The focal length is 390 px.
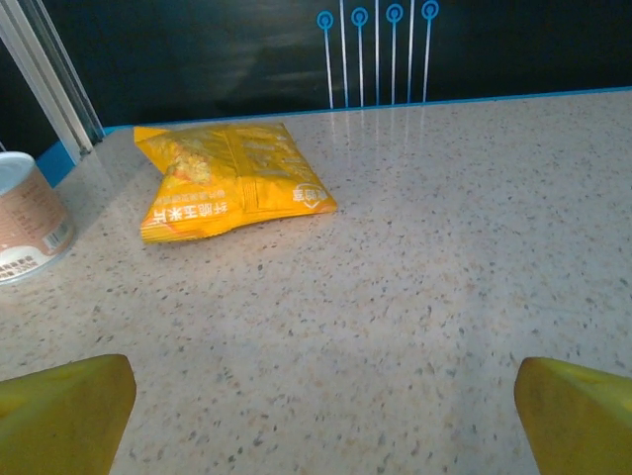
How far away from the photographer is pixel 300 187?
0.907 ft

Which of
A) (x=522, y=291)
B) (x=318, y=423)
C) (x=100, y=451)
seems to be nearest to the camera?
(x=100, y=451)

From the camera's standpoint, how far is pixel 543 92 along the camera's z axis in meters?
0.446

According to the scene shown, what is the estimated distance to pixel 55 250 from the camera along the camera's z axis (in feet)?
0.912

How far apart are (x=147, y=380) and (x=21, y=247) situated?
14.6 centimetres

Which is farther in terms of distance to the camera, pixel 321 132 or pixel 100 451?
pixel 321 132

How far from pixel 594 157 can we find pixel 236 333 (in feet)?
1.023

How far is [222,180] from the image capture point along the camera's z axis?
0.259 m

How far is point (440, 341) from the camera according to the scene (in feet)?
0.641

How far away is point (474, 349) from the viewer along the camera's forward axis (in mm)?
190

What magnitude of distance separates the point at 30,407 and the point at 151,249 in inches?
8.73

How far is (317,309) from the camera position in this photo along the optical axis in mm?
220

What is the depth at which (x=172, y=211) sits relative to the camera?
0.249 m

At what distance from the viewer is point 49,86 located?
0.439 m

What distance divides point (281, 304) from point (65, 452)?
157 mm

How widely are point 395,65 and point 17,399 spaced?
0.455 metres

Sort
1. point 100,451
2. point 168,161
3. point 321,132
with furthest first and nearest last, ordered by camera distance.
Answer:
1. point 321,132
2. point 168,161
3. point 100,451

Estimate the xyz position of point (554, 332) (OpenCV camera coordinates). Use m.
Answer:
(0.120, 0.048, 0.193)

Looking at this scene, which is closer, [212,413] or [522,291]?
[212,413]

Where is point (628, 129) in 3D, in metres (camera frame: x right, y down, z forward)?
(0.279, -0.097, 0.340)

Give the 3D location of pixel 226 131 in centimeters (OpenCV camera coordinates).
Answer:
(-7.0, -8.4, 30.2)

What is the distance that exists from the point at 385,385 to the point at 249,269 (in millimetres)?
114

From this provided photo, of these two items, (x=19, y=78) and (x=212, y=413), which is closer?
(x=212, y=413)
